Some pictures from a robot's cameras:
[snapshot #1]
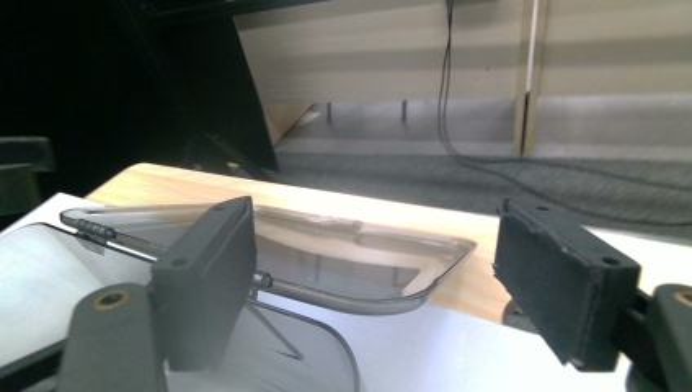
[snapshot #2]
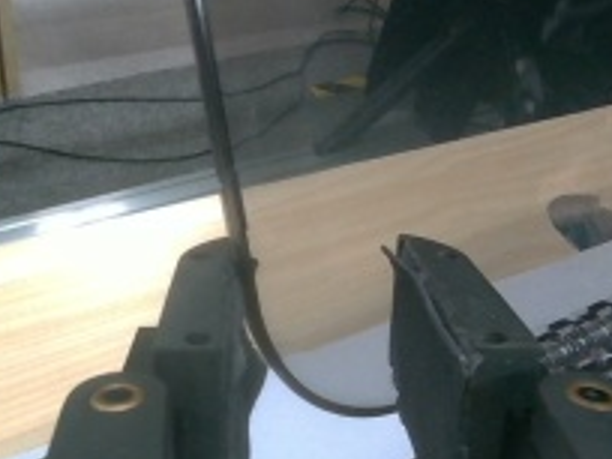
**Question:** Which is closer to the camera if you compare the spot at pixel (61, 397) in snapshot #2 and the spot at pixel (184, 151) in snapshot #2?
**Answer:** The spot at pixel (61, 397) in snapshot #2 sits closer.

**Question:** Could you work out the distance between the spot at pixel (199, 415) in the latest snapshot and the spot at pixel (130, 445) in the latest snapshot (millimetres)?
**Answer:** Roughly 15 millimetres in a straight line.

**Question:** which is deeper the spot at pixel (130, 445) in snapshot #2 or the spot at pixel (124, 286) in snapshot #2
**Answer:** The spot at pixel (124, 286) in snapshot #2 sits farther back.

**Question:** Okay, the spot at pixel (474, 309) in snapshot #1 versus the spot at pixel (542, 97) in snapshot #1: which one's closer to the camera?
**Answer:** The spot at pixel (474, 309) in snapshot #1 sits closer.

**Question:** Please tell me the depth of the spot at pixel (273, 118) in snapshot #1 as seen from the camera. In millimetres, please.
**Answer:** It's roughly 1876 millimetres from the lens.

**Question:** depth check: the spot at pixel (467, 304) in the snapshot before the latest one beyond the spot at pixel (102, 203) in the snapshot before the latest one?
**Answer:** No

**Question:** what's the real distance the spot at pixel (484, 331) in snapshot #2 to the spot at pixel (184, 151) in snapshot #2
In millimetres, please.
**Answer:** approx 1331 millimetres

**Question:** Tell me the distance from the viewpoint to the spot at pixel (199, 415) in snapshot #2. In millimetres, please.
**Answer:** The camera is 76 millimetres from the spot at pixel (199, 415) in snapshot #2.

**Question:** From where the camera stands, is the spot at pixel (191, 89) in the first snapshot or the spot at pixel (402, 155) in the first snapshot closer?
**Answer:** Going with the spot at pixel (191, 89) in the first snapshot.

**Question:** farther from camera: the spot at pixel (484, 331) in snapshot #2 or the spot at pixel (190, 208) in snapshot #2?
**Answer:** Farther: the spot at pixel (190, 208) in snapshot #2

